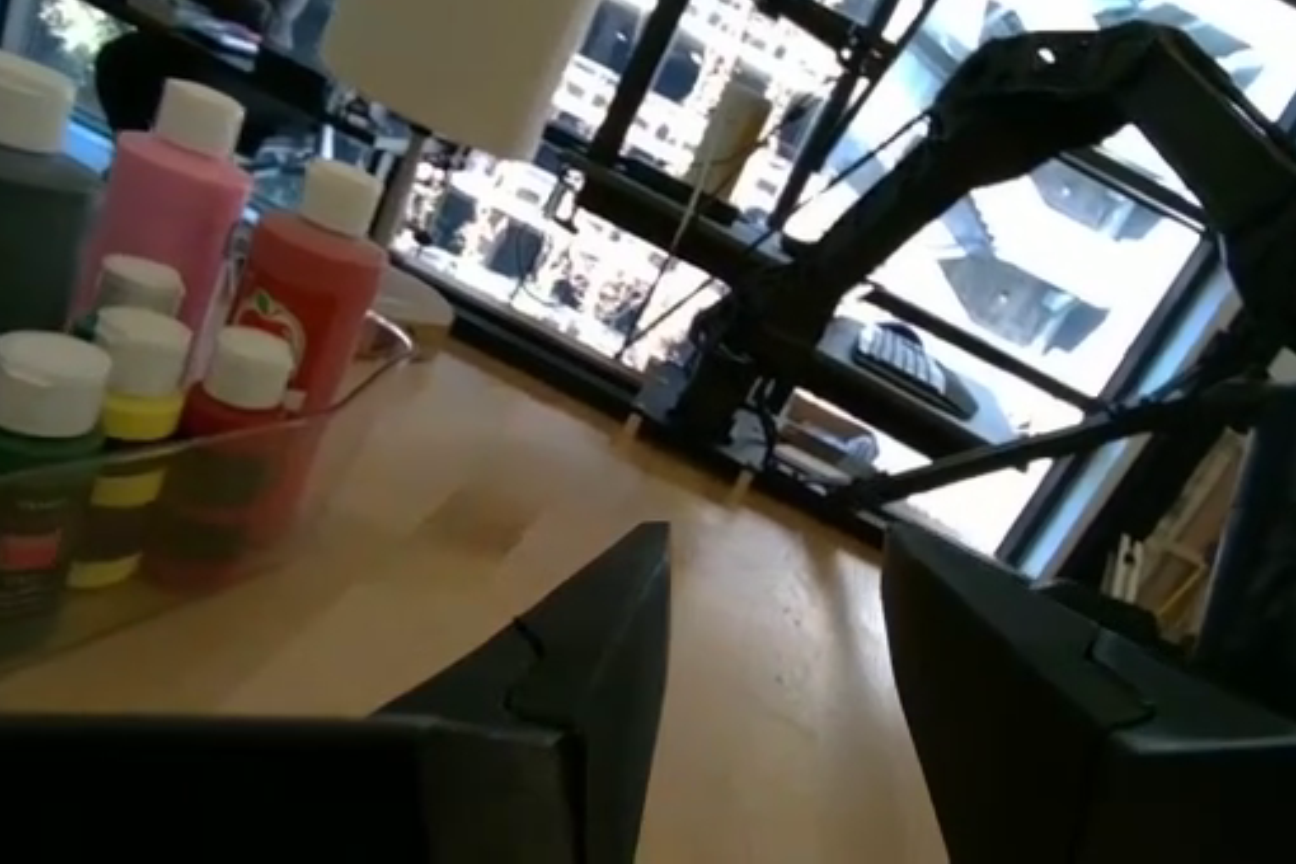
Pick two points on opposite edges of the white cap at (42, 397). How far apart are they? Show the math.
Actual size ≈ 3.0 cm
Endpoints: (35, 435), (56, 332)
Apparent size = √((56 − 35)² + (435 − 332)²) = 105 px
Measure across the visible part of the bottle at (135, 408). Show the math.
Actual size ≈ 9.4 cm
Endpoints: (116, 582), (146, 312)
Apparent size = √((146 − 116)² + (582 − 312)²) = 272 px
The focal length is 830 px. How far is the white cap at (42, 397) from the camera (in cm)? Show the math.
Depth = focal length × actual size ÷ apparent size = 830 × 3.0 ÷ 105 = 23.7 cm
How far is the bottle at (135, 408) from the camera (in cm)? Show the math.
Depth = focal length × actual size ÷ apparent size = 830 × 9.4 ÷ 272 = 28.7 cm
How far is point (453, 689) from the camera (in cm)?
6.2
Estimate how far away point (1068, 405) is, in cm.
350.9
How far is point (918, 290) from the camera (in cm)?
346.9
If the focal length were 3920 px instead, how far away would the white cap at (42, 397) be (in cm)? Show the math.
Depth = focal length × actual size ÷ apparent size = 3920 × 3.0 ÷ 105 = 112.0 cm
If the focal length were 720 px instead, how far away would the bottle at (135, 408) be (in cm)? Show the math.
Depth = focal length × actual size ÷ apparent size = 720 × 9.4 ÷ 272 = 24.9 cm
